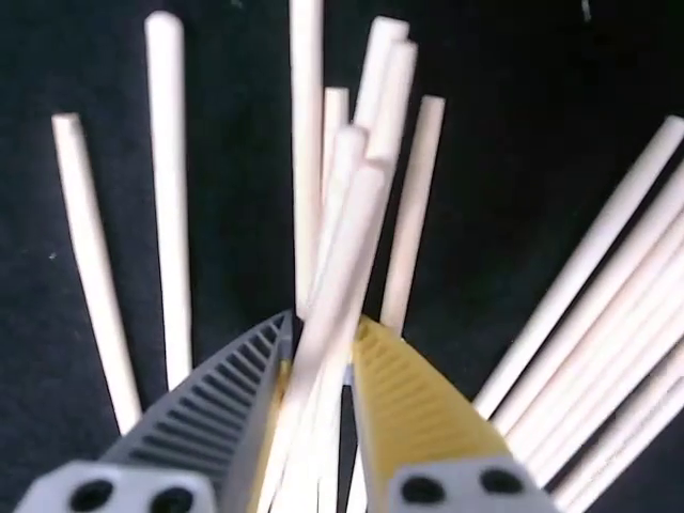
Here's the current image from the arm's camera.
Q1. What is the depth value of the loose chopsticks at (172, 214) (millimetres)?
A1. 116 millimetres

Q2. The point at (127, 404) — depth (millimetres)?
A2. 147 millimetres

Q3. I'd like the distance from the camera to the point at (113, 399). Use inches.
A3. 6 inches

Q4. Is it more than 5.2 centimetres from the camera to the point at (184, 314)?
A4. Yes

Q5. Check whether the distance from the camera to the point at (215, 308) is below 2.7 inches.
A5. No

